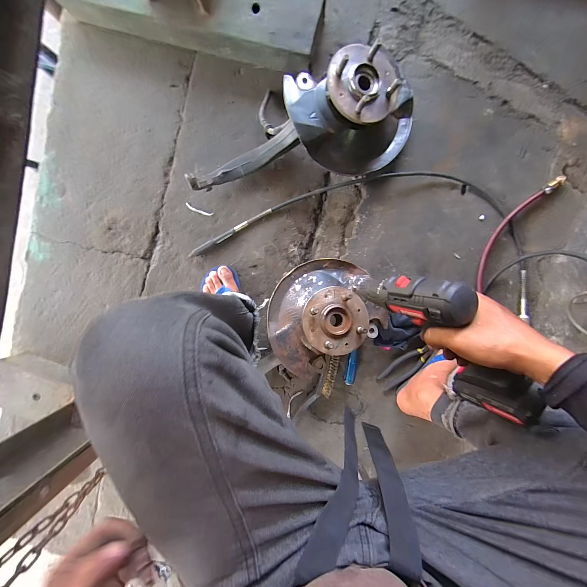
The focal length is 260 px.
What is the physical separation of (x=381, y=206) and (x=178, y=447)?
585mm

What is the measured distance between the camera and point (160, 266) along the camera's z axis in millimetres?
658

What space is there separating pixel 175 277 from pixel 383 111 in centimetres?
58.5

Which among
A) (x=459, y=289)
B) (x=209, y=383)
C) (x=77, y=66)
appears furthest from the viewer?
(x=77, y=66)

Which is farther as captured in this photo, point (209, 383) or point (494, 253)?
point (494, 253)

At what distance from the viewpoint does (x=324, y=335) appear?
50.5 cm

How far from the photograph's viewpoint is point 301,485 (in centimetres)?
27.3

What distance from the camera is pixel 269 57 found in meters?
0.538

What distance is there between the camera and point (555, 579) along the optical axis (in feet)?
0.768

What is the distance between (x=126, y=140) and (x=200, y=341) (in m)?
0.681

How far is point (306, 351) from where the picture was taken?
54.1 cm

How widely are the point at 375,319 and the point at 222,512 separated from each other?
457mm

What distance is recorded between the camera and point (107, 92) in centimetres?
61.8

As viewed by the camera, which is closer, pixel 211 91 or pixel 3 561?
pixel 3 561

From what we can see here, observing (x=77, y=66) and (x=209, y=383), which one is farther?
(x=77, y=66)

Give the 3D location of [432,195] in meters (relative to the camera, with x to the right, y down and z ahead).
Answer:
(0.314, -0.220, 0.578)

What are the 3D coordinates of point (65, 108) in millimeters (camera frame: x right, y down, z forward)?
(-553, -448, 621)

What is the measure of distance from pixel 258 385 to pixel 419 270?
51.0 cm

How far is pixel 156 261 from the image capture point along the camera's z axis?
2.161 feet

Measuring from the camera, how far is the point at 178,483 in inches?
7.53

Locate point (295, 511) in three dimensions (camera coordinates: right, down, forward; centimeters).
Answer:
(0.2, 23.4, 27.5)

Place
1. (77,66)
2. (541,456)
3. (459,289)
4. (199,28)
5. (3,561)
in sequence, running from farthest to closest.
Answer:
(77,66), (199,28), (3,561), (541,456), (459,289)

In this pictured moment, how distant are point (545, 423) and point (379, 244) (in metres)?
0.415
